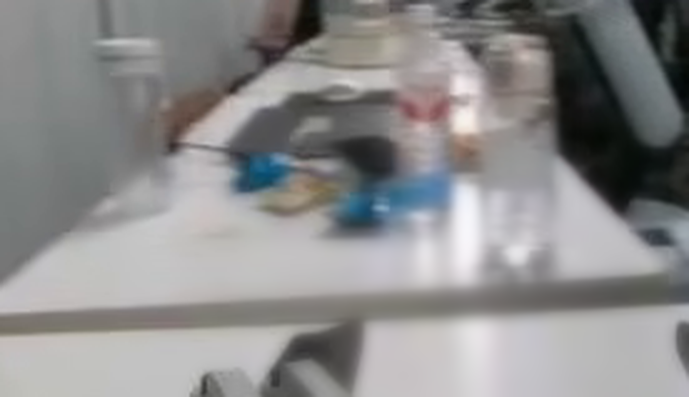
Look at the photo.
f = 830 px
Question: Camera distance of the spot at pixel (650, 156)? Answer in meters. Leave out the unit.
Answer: 2.41

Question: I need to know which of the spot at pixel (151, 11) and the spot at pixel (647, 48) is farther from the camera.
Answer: spot at pixel (151, 11)

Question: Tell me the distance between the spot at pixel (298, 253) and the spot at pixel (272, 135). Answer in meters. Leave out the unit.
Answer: 0.53

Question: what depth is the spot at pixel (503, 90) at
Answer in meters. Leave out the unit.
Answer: 0.71

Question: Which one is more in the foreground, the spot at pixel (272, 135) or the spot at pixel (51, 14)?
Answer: spot at pixel (272, 135)

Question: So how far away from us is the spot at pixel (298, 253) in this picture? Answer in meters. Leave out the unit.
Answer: 0.82

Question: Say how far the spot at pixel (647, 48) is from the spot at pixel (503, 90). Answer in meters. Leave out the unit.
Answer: 1.69

